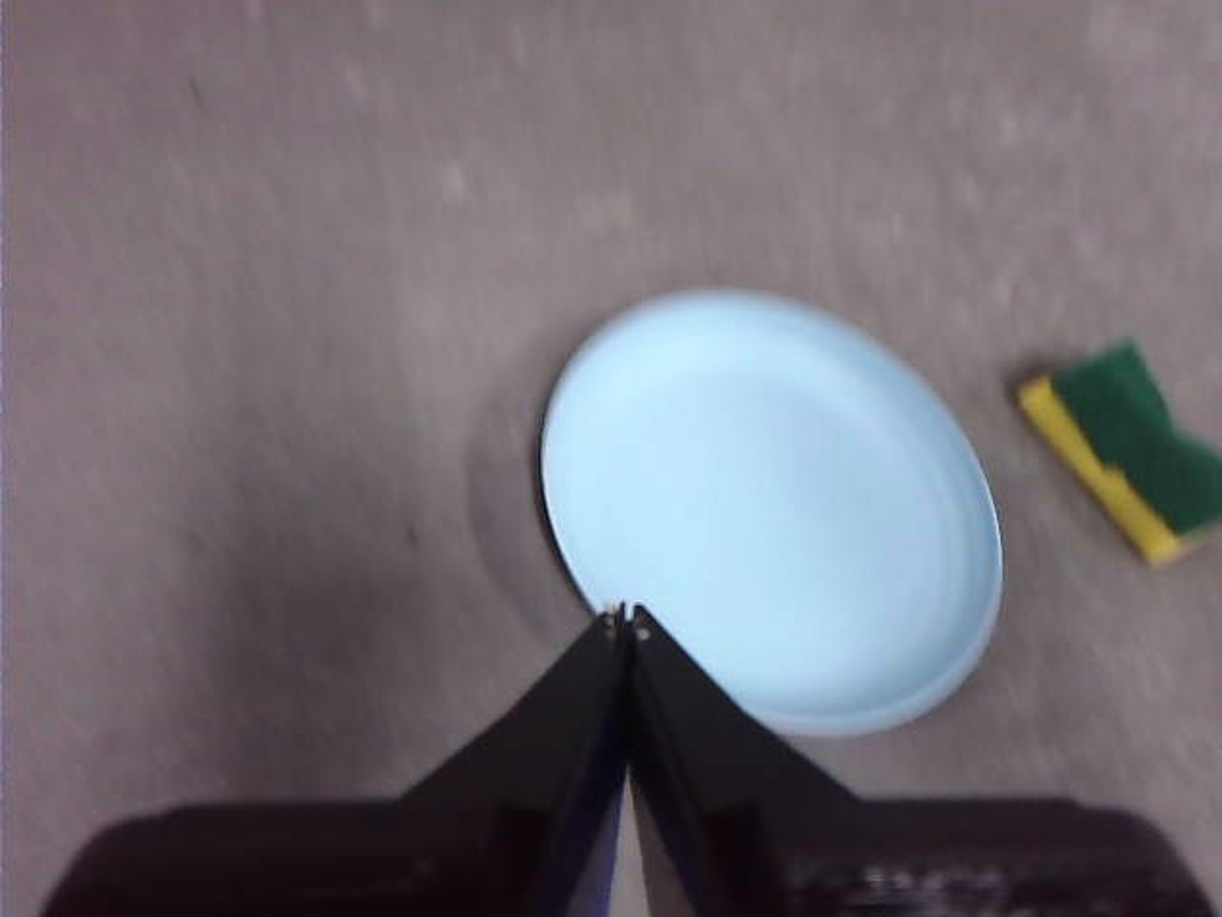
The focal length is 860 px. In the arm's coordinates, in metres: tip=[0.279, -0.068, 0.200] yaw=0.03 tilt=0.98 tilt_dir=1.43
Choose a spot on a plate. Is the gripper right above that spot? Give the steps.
Plate: pixel (757, 478)
Where the gripper would land: (487, 859)
Offset right in the picture ≈ 0.105 m
Offset up in the picture ≈ 0.157 m
Picture right, in the arm's axes = (cos(yaw), sin(yaw)) = (cos(0.03), sin(0.03)) = (1.000, 0.030)
Picture up, in the arm's axes = (-sin(yaw), cos(yaw)) = (-0.030, 1.000)
Move = offset right × picture right + offset up × picture up = 0.105 × (1.000, 0.030) + 0.157 × (-0.030, 1.000) = (0.100, 0.160) m
New position = tip + move = (0.279, -0.068) + (0.100, 0.160) = (0.379, 0.092) m
Length of the move = √(0.100² + 0.160²) = 0.189 m
Lined up (within 0.02 m)? 0.189 ≥ 0.02, so no
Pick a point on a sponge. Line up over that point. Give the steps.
Sponge: pixel (1100, 411)
Where the gripper would land: (487, 859)
Offset right in the picture ≈ 0.274 m
Offset up in the picture ≈ 0.204 m
Picture right, in the arm's axes = (cos(yaw), sin(yaw)) = (cos(0.03), sin(0.03)) = (1.000, 0.030)
Picture up, in the arm's axes = (-sin(yaw), cos(yaw)) = (-0.030, 1.000)
Move = offset right × picture right + offset up × picture up = 0.274 × (1.000, 0.030) + 0.204 × (-0.030, 1.000) = (0.268, 0.212) m
New position = tip + move = (0.279, -0.068) + (0.268, 0.212) = (0.547, 0.144) m
Length of the move = √(0.268² + 0.212²) = 0.342 m
Lined up before moving (within 0.02 m)? 0.342 ≥ 0.02, so no
